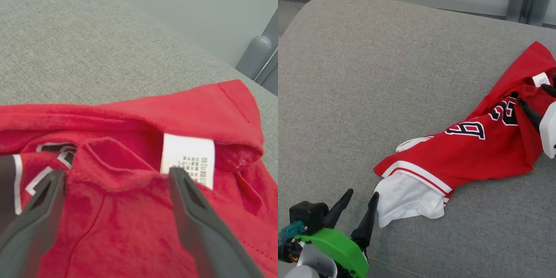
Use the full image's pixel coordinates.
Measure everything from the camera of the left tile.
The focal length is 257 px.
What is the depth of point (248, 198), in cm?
14.9
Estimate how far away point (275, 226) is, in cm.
14.3
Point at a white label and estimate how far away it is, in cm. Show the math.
Position in the image: (189, 158)
Edge pixels: (161, 157), (214, 164)
Size in pixels = sqrt((214 - 161)^2 + (164 - 157)^2) = 53 px
Physical size: about 2.6 cm
Distance = focal length * physical size / size in pixels = 257 * 2.6 / 53 = 12.6 cm
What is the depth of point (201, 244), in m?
0.075
